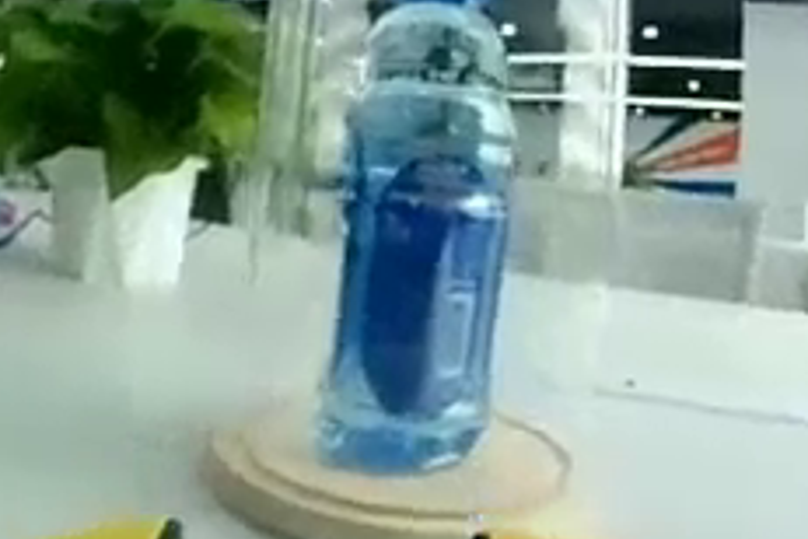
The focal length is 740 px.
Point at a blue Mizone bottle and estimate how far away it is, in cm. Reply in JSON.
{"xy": [428, 124], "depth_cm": 27.4}
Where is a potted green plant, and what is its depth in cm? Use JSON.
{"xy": [127, 89], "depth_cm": 63.4}
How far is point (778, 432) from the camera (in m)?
0.371
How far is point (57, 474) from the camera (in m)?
0.260
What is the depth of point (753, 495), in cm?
27.7
